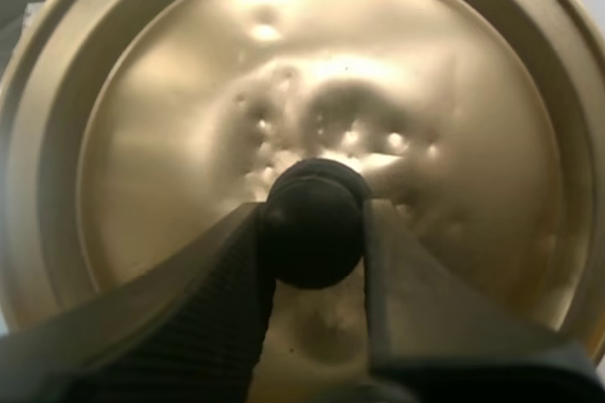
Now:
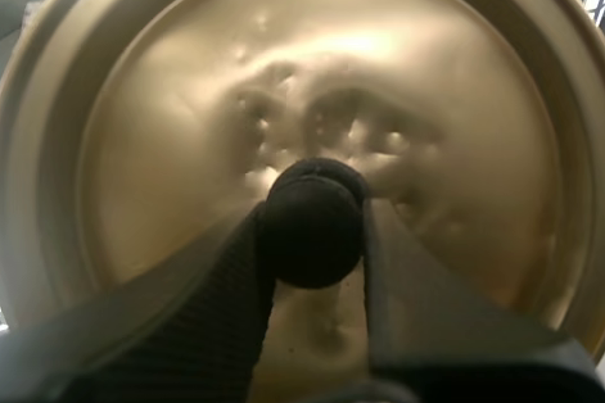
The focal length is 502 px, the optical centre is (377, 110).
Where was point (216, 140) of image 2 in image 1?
moved
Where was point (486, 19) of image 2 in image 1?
moved
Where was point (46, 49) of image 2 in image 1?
moved
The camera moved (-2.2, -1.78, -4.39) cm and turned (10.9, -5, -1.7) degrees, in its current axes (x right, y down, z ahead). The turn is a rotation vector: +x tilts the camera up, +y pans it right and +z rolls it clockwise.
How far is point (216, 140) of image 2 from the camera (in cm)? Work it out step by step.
Same point in image 1: it moved, so can't triangulate
Estimated depth ≈ 14.0 cm
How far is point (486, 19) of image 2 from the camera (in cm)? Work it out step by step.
Same point in image 1: it moved, so can't triangulate
Estimated depth ≈ 14.4 cm
